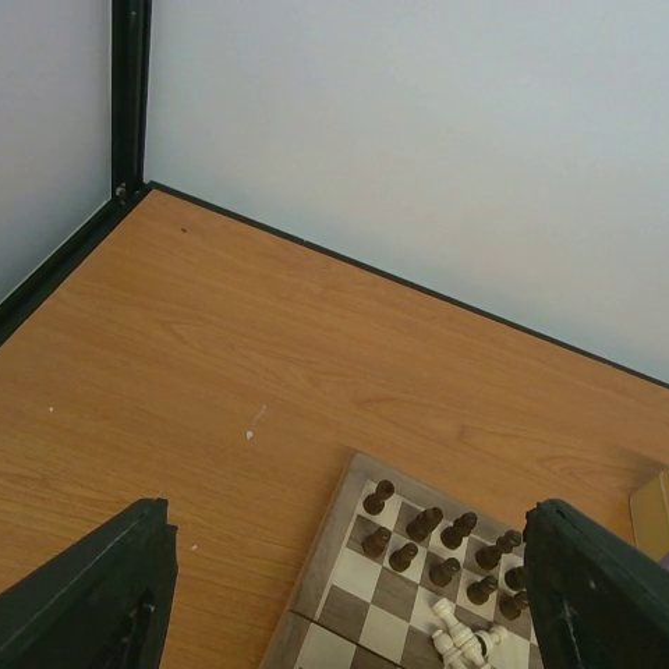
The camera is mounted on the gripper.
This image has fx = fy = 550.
the dark square at [343, 613] offset from the gripper tips along pointing direction = 7 inches
Wrist-cam up/down from the gripper's centerline toward the dark square at [343, 613] = down
the pawn at [374, 502] forward offset from the fingertips along the gripper's axis = 10 inches
L/R of the pawn at [374, 502] w.r.t. gripper = right
